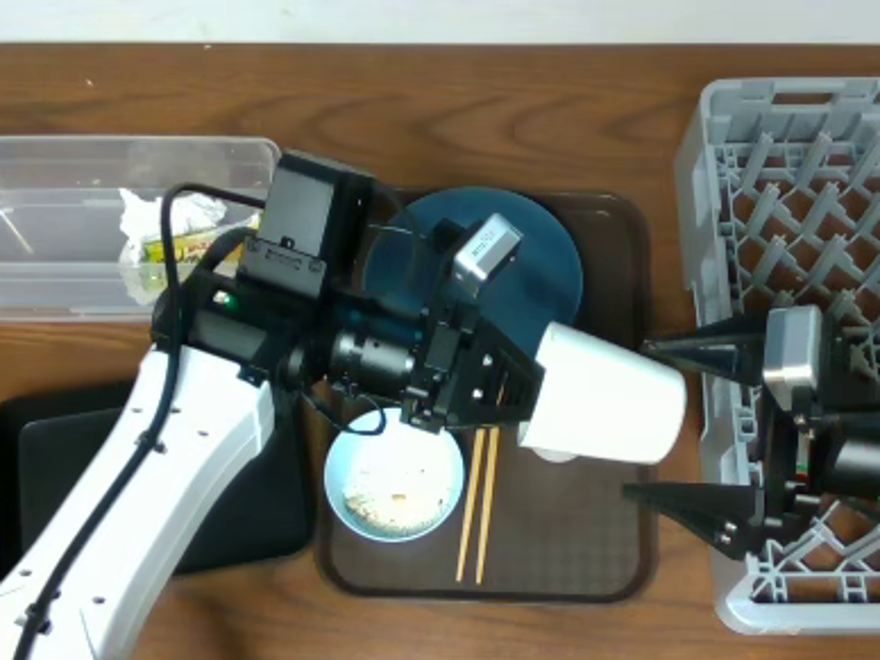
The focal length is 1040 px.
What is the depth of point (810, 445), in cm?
54.3
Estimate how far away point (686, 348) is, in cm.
60.8
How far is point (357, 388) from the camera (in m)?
0.62
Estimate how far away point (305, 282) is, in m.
0.58
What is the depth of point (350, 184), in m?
0.58
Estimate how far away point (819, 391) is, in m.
0.56
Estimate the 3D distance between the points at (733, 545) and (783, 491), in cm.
4.9
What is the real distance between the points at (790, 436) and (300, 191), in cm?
29.4
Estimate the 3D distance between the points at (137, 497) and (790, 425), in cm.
33.4
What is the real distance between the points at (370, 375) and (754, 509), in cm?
22.7
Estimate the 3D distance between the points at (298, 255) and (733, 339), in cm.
25.1
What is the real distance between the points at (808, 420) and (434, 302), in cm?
21.2
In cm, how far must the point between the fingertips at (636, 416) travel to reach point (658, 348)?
4.6
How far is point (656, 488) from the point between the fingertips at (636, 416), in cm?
5.3
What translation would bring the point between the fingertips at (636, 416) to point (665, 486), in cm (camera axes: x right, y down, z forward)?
0.9, 3.8, -3.8
